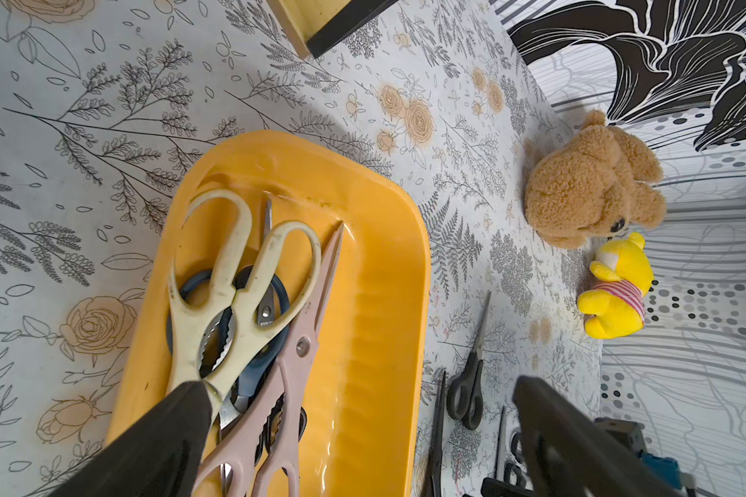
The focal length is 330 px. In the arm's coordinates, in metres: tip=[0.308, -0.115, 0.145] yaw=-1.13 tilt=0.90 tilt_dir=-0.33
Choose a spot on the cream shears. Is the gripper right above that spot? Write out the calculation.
Cream shears: pixel (250, 318)
Going straight down, the gripper lands at: (218, 326)
Gap right in the picture ≈ 0.014 m
Gap up in the picture ≈ 0.004 m
Picture right, in the arm's axes = (cos(yaw), sin(yaw)) = (cos(-1.13), sin(-1.13)) = (0.427, -0.904)
Picture up, in the arm's axes = (-sin(yaw), cos(yaw)) = (0.904, 0.427)
Move = gap right · picture right + gap up · picture up = 0.014 · (0.427, -0.904) + 0.004 · (0.904, 0.427) = (0.010, -0.011) m
Target = tip + move = (0.308, -0.115) + (0.010, -0.011) = (0.318, -0.126) m
Distance to move = √(0.010² + (-0.011)²) = 0.015 m
Lined up (within 0.02 m)? 0.015 < 0.02, so yes
